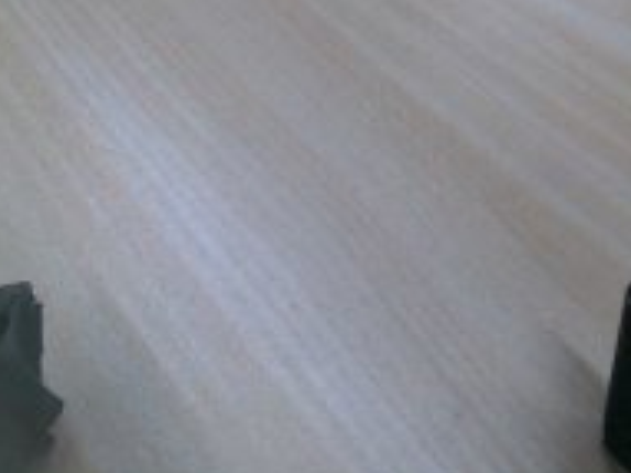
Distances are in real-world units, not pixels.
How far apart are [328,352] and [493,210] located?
40mm

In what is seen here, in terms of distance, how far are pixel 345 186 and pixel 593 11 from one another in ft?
0.227

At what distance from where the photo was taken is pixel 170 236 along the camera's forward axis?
4.71 inches

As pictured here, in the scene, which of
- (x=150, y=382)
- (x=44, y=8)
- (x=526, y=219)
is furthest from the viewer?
(x=44, y=8)

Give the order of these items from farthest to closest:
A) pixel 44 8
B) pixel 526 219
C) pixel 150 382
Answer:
pixel 44 8
pixel 526 219
pixel 150 382

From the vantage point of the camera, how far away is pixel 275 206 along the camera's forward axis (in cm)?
12.4

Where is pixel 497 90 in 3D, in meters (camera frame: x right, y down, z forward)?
(0.034, -0.027, 0.142)

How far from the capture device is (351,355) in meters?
0.111

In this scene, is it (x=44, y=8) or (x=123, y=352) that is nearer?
(x=123, y=352)

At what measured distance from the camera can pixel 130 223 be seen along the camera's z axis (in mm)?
120

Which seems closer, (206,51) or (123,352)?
(123,352)

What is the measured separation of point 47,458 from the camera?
0.323ft

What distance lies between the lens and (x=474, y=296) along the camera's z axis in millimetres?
117

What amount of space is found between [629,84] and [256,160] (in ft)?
0.242

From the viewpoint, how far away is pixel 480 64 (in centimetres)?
14.5

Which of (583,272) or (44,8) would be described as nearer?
(583,272)

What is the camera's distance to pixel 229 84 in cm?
13.8

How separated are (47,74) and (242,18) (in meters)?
0.041

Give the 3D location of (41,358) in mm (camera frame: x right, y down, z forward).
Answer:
(-42, 19, 106)

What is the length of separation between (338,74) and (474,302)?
5.3 cm

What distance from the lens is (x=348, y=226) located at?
0.404 ft

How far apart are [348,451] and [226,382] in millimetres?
21

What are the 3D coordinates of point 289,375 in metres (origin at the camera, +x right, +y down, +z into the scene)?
(-0.004, 0.021, 0.108)
